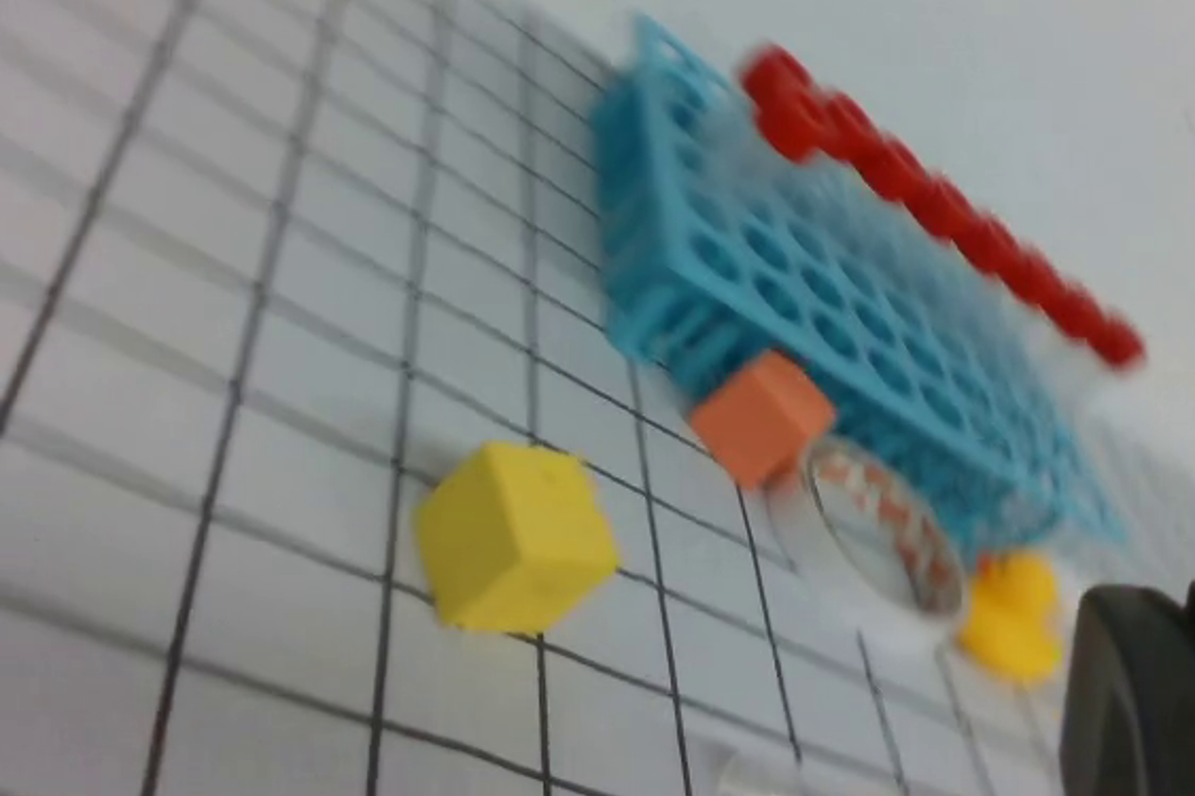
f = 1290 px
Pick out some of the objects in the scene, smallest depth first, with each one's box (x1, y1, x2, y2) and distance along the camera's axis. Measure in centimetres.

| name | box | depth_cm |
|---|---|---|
| yellow cube | [416, 442, 620, 633] | 31.3 |
| orange cube | [690, 350, 834, 488] | 47.2 |
| blue plastic rack | [592, 17, 1121, 560] | 48.9 |
| yellow rubber duck | [957, 550, 1063, 686] | 50.5 |
| white tape roll | [766, 437, 968, 652] | 51.8 |
| red-capped test tube | [1036, 282, 1144, 410] | 60.0 |

